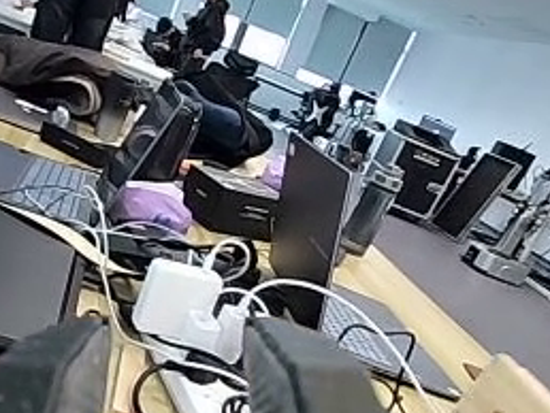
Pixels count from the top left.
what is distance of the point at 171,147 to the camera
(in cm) 121.4 centimeters
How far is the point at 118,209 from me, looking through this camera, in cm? 104.8 centimeters
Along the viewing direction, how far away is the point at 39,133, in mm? 1411 millimeters
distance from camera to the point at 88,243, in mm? 852 millimeters
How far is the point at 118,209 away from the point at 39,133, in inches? 18.8 inches
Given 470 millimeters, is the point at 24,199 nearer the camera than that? no
